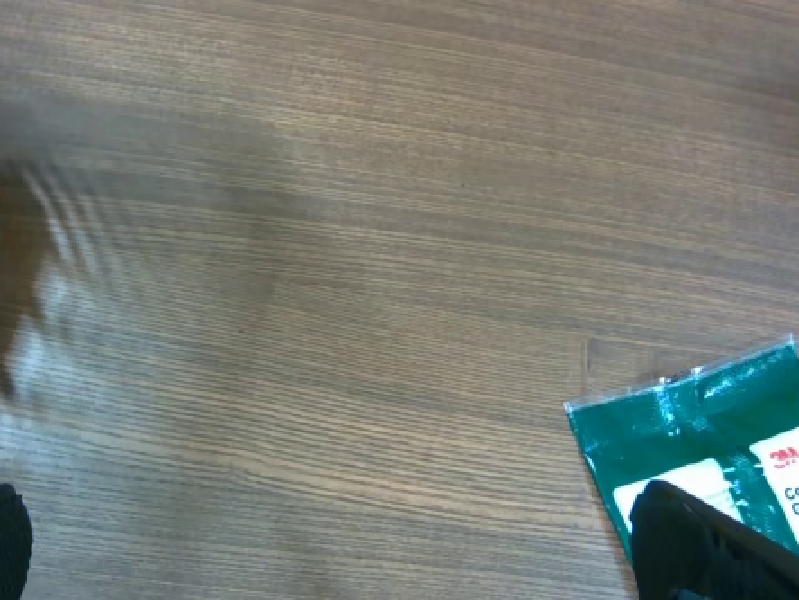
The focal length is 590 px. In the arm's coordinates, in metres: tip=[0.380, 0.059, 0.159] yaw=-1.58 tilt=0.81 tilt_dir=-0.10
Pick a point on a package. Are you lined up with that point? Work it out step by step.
Package: pixel (731, 431)
Spot straight below the gripper: (293, 519)
Gap right in the image ≈ 0.211 m
Gap up in the image ≈ 0.042 m
Image right, in the arm's axes = (cos(yaw), sin(yaw)) = (cos(-1.58), sin(-1.58)) = (-0.009, -1.000)
Image up, in the arm's axes = (-sin(yaw), cos(yaw)) = (1.000, -0.009)
Move = gap right * image right + gap up * image up = 0.211 * (-0.009, -1.000) + 0.042 * (1.000, -0.009) = (0.040, -0.211) m
Target = tip + move = (0.380, 0.059) + (0.040, -0.211) = (0.420, -0.152) m
Length of the move = sqrt(0.040^2 + (-0.211)^2) = 0.215 m
Lined up (within 0.02 m)? 0.215 >= 0.02, so no
